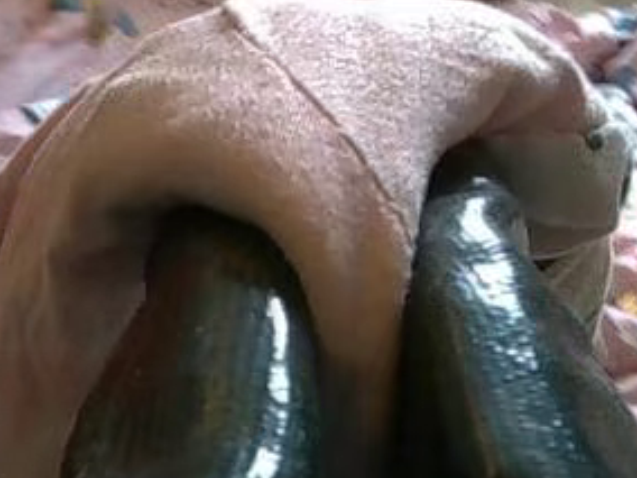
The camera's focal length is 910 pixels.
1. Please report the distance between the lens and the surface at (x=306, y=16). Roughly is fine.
Somewhere near 9 centimetres.
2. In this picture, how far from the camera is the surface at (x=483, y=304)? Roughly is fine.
Approximately 6 centimetres.
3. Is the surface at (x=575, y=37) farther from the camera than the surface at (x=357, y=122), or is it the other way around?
The surface at (x=575, y=37) is further away.
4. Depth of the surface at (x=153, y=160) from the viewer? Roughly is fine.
Depth: 7 centimetres.
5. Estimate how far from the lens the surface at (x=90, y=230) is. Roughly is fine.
I'd say 8 centimetres.
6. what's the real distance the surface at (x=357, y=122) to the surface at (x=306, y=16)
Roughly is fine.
Around 2 centimetres.
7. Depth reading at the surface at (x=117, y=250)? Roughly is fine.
Around 8 centimetres.
